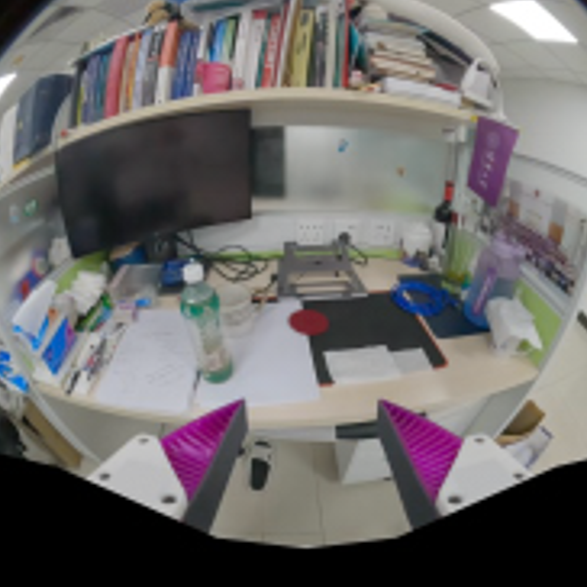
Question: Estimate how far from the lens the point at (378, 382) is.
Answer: The point at (378, 382) sits about 18.6 inches away.

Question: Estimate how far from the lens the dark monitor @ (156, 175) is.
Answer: The dark monitor @ (156, 175) sits about 24.2 inches away.

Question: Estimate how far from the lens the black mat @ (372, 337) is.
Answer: The black mat @ (372, 337) sits about 22.7 inches away.

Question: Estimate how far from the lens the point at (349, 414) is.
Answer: The point at (349, 414) sits about 16.7 inches away.

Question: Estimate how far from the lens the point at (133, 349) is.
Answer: The point at (133, 349) sits about 21.1 inches away.

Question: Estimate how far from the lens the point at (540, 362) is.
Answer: The point at (540, 362) sits about 16.6 inches away.

